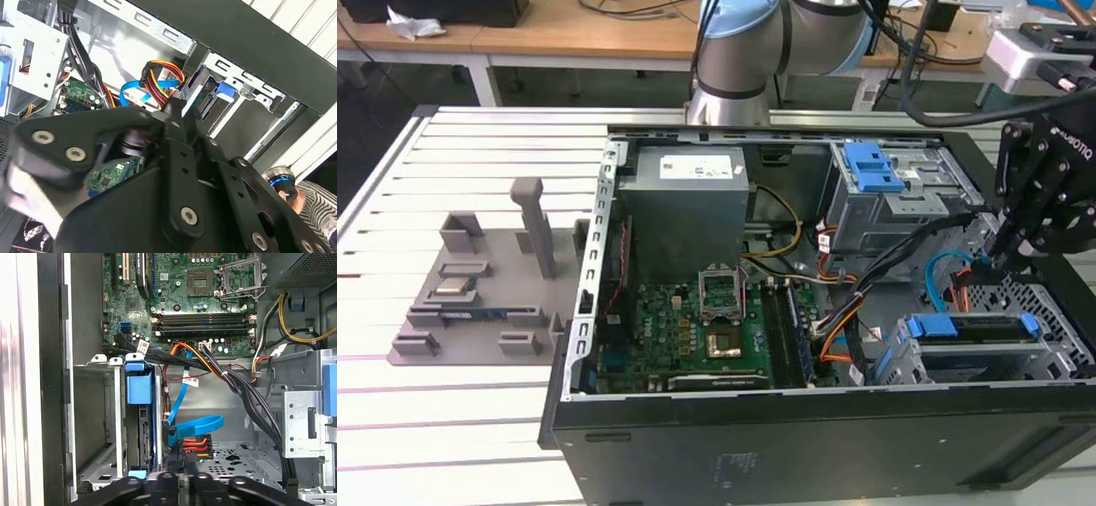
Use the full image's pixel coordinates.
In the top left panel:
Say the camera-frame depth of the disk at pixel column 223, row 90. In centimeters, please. 18.5 cm.
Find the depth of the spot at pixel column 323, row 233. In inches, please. 24.2 in.
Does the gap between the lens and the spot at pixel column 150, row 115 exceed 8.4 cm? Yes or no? Yes.
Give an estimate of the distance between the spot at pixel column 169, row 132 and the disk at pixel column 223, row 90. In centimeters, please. 9.3 cm.
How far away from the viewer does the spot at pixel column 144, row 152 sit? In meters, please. 0.109 m.
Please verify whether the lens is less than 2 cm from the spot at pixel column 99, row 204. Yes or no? No.
